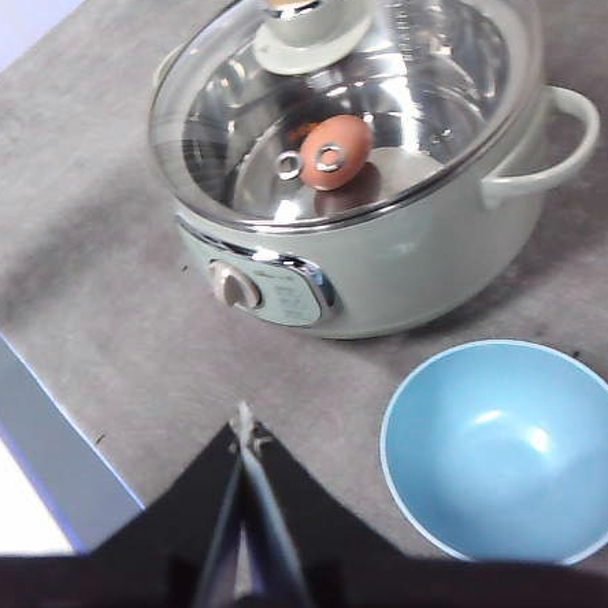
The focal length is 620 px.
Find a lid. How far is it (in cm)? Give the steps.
Pixel: (436, 69)
Edge pixels: (152, 110), (518, 110)
Apparent size = 518 - 152 = 366 px
Physical size ≈ 22.8 cm
Depth = focal length · physical size / apparent size = 620 · 22.8 / 366 = 38.6 cm
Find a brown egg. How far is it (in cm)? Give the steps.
Pixel: (336, 147)
Edge pixels: (316, 188), (352, 115)
Apparent size = √((352 - 316)² + (188 - 115)²) = 81 px
Physical size ≈ 5.5 cm
Depth = focal length · physical size / apparent size = 620 · 5.5 / 81 = 42.1 cm
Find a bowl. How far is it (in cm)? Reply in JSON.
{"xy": [512, 455], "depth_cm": 35.0}
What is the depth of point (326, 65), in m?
0.34
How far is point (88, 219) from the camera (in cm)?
60.0
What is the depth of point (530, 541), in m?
0.32
